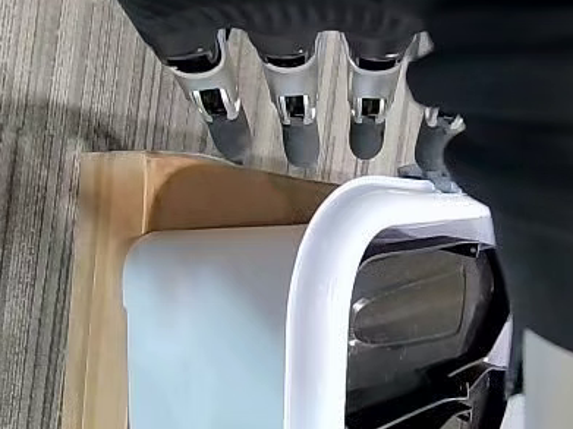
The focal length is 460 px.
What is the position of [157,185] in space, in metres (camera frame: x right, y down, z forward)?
(-0.123, -0.027, 0.458)

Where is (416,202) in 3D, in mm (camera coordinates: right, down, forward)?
(64, -6, 222)

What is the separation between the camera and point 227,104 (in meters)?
0.152

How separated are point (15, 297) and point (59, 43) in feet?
0.961

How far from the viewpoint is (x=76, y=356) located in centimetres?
54.8

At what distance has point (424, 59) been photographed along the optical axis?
66 mm

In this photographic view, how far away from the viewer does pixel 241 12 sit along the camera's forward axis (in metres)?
0.084

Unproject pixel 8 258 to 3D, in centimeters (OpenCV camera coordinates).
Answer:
(-30.9, 5.1, 54.1)

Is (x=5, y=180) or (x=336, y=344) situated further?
(x=5, y=180)

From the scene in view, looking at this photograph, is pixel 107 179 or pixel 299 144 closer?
pixel 299 144

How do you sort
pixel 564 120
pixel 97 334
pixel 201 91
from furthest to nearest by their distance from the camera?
1. pixel 97 334
2. pixel 201 91
3. pixel 564 120

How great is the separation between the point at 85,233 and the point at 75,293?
76 mm

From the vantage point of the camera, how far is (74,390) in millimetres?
548

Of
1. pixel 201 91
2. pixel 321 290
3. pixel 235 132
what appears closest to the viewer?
pixel 201 91

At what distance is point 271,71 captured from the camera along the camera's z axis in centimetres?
15.0

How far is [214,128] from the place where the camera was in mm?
166

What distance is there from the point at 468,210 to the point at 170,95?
48.7 cm

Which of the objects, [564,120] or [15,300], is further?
[15,300]

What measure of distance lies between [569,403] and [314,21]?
0.073m

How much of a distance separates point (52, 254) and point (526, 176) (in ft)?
1.954

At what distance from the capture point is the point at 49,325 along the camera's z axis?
56.5 cm

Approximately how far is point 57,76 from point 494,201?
0.597m

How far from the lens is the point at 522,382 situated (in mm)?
71
